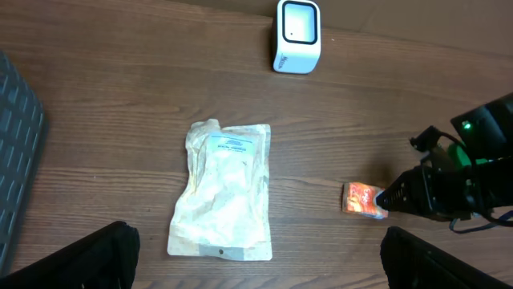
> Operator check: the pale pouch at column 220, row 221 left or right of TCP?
left
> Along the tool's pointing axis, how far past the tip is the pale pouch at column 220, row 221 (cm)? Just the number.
23.1
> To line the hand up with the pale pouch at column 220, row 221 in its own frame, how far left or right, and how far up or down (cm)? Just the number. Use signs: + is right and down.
[-5.7, 20.5]
